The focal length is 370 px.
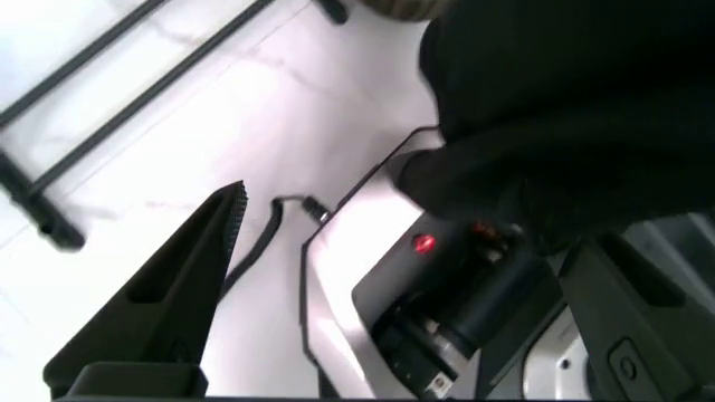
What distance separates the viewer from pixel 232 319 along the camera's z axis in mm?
716

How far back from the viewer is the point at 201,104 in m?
0.753

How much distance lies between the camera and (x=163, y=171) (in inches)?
28.96

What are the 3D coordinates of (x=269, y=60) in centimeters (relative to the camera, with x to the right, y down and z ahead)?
(-18.0, -30.0, 77.4)

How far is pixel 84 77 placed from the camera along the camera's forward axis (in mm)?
731

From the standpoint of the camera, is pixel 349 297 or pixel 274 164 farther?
pixel 274 164

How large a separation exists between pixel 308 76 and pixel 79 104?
1.521 ft

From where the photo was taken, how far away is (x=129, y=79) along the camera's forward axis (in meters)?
0.743

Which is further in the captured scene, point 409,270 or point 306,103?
point 306,103

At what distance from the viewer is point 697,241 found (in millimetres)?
282

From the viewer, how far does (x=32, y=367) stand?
0.680m

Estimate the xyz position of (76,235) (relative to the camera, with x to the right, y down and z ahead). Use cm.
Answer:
(-53.7, 6.4, 70.0)

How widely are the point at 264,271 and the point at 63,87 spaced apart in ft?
1.794

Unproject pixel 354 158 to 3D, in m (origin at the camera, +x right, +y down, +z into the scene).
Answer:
(0.000, -0.094, 0.780)

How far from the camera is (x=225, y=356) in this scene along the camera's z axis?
707 millimetres

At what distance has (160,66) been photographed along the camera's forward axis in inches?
29.61

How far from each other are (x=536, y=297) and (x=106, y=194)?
0.774m

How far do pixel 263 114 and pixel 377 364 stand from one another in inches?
21.04

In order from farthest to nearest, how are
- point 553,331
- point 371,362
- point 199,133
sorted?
1. point 199,133
2. point 371,362
3. point 553,331

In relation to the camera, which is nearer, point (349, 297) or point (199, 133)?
point (349, 297)

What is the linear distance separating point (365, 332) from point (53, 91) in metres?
0.770

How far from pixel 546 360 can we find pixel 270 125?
0.652 meters

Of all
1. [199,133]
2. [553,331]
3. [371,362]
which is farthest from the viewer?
[199,133]
